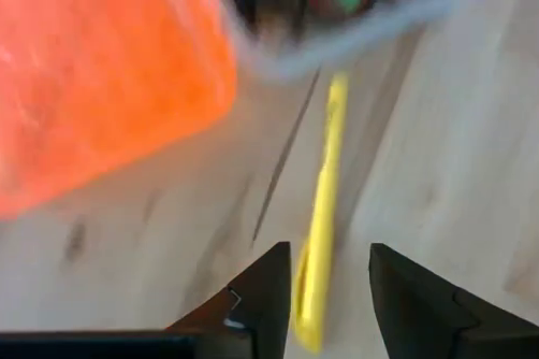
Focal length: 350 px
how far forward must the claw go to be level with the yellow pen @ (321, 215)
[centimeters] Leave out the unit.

7.5

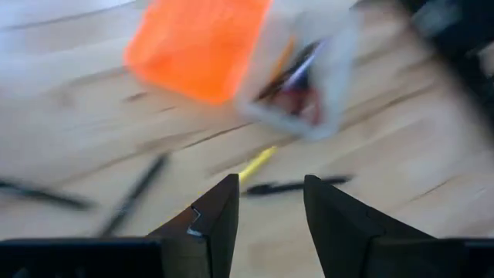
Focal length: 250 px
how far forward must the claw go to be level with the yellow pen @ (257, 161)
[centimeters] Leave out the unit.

17.7

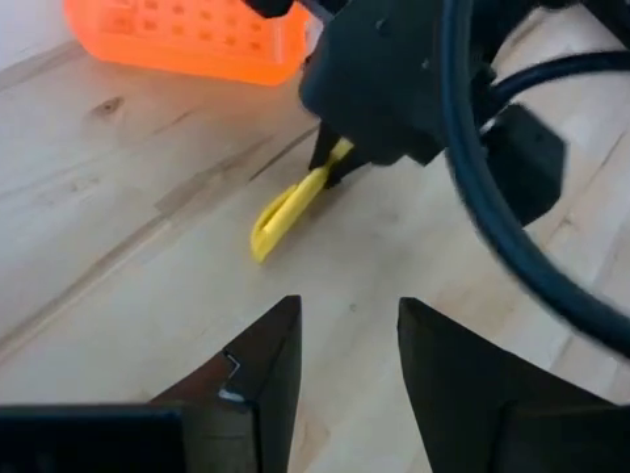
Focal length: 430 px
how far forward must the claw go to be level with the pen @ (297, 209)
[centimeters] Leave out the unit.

13.8

